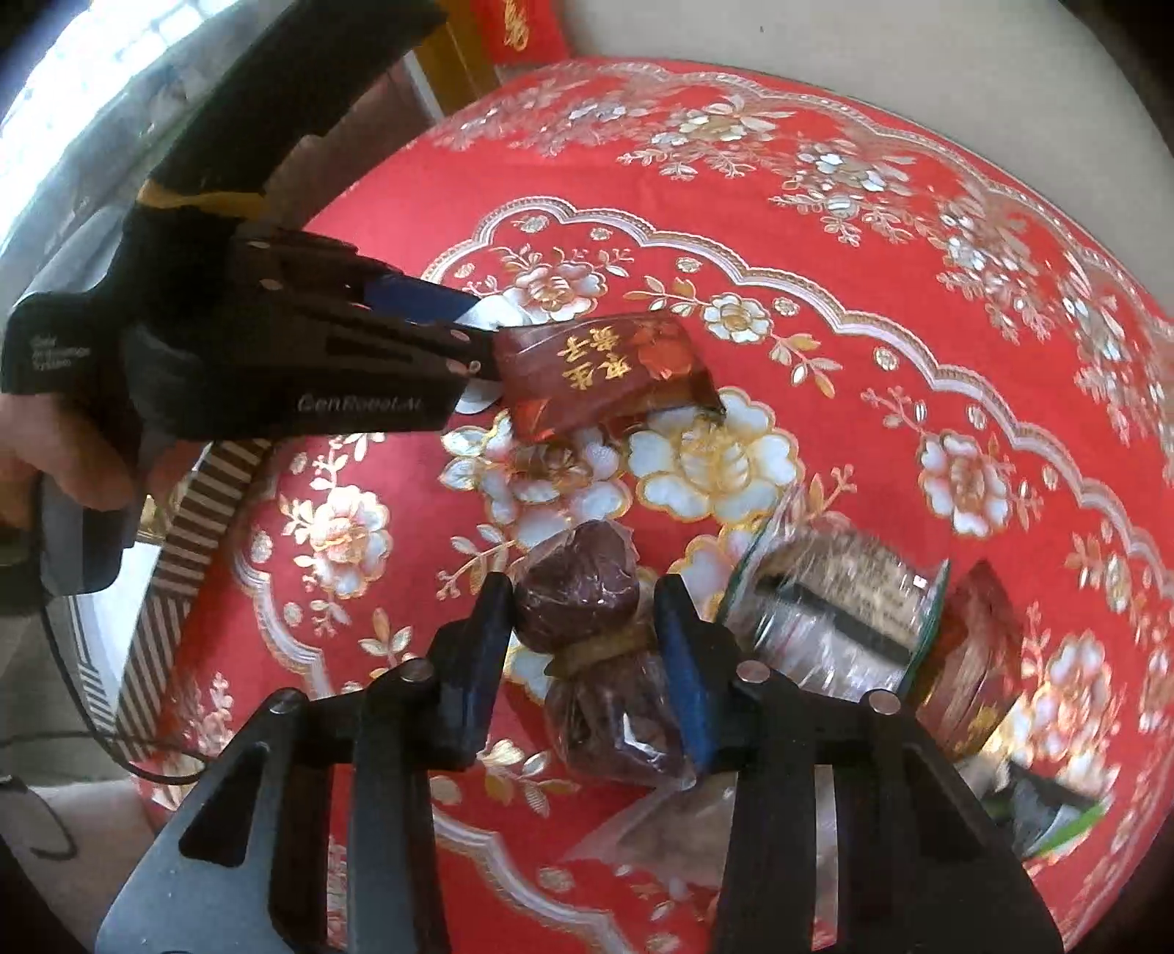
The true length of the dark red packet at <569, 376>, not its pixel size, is 6.8cm.
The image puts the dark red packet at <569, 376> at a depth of 15.0cm.
